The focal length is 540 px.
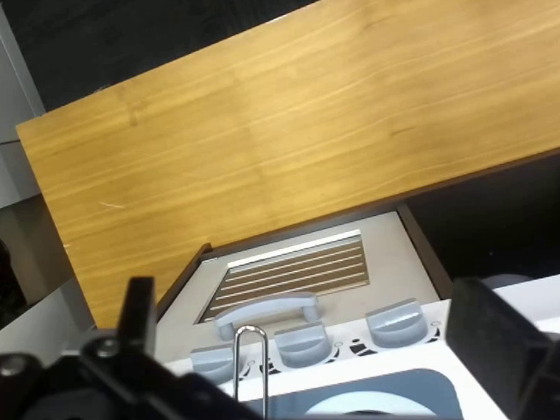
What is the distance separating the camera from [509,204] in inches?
29.82

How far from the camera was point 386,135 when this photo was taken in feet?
2.65

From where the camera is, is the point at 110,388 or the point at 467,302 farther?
the point at 467,302

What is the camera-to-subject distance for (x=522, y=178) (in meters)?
0.75

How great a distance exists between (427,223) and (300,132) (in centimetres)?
22.1

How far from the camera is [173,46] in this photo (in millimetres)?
1161

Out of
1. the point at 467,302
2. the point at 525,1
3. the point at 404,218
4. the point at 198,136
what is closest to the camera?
the point at 467,302

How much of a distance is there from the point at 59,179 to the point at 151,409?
87.6cm

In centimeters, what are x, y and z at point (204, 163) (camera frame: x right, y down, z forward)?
(-12.0, -7.4, 84.8)

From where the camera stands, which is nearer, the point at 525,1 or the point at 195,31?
the point at 525,1

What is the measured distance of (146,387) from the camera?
0.09 meters

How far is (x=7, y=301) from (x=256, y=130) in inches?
27.00

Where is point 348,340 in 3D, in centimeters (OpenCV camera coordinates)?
(5.1, 9.9, 41.7)

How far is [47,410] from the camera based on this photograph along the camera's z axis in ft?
0.33

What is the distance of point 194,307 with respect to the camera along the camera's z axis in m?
0.61

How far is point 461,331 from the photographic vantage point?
0.16 metres

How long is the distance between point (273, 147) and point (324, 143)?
0.07 meters

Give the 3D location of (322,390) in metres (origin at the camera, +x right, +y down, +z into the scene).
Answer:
(0.027, 0.119, 0.358)

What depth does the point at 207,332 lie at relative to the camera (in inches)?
20.67

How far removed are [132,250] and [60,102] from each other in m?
0.52

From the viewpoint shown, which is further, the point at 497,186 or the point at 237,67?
the point at 237,67

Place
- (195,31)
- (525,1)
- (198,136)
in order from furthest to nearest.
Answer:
(195,31), (198,136), (525,1)

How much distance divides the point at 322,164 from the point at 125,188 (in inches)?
12.66
